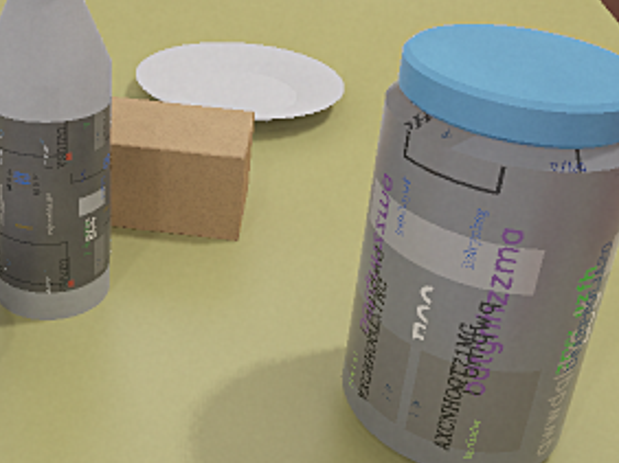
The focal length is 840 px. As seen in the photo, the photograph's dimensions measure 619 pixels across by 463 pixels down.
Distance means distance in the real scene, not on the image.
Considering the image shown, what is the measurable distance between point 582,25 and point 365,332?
664 millimetres

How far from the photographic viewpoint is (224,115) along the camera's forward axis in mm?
469

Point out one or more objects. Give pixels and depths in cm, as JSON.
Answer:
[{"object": "bottle", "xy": [49, 137], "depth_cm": 33.1}, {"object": "plate", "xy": [240, 80], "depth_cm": 64.4}, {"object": "jar", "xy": [490, 242], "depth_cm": 27.6}]

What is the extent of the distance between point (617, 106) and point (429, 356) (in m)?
0.106

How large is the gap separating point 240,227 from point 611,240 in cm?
21.7

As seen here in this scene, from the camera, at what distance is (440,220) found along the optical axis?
0.920 feet

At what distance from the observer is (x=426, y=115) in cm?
27.7

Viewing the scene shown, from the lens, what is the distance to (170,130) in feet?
1.457

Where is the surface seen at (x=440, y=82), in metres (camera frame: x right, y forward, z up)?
(0.041, 0.266, 0.047)

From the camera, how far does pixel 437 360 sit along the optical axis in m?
0.304

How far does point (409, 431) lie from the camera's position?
1.063 ft

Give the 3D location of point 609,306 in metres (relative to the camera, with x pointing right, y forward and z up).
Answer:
(0.148, 0.443, -0.035)

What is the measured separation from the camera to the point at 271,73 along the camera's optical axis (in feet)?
2.159

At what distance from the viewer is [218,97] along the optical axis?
60.9 centimetres

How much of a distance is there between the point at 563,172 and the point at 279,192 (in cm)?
26.1
